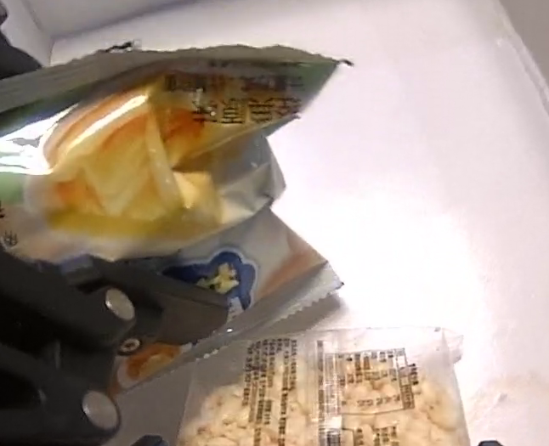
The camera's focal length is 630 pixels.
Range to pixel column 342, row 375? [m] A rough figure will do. 0.15 m
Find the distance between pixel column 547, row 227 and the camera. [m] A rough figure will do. 0.22 m
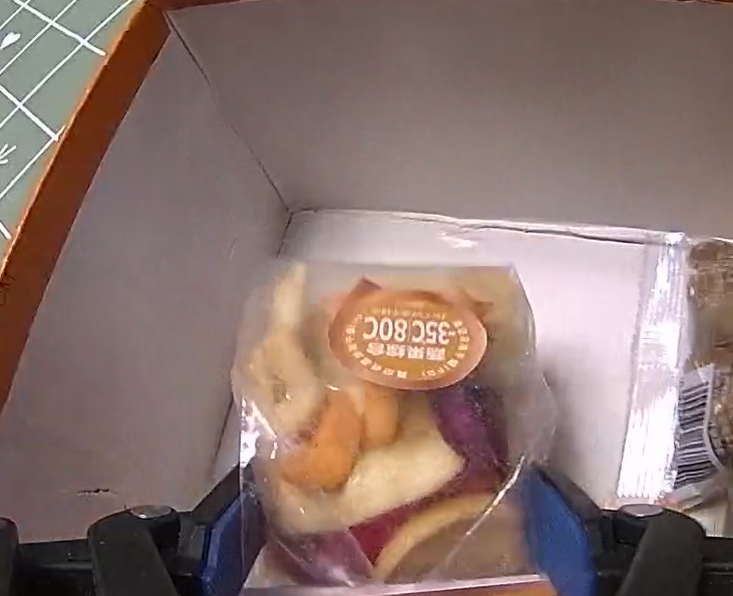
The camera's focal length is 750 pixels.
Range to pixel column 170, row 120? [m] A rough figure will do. 0.20 m
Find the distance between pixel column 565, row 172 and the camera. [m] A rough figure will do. 0.21 m
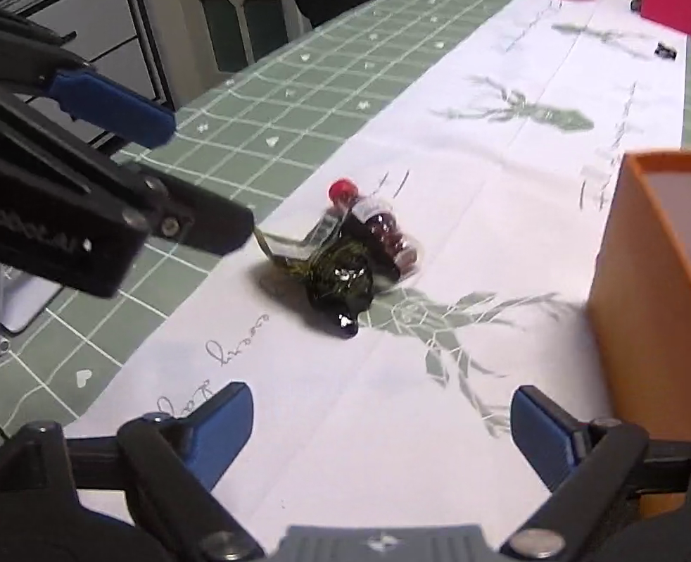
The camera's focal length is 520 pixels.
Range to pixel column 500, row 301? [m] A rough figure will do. 0.33 m
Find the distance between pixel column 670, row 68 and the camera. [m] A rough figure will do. 0.54 m
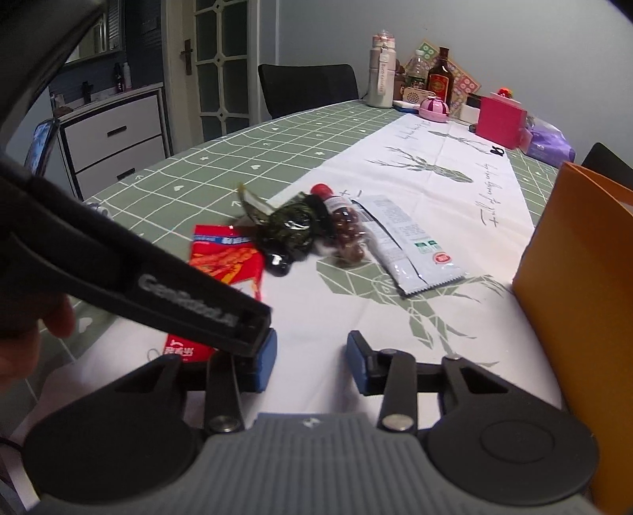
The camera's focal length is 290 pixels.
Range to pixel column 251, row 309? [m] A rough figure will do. 0.09 m
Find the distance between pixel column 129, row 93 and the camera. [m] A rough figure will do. 1.32 m
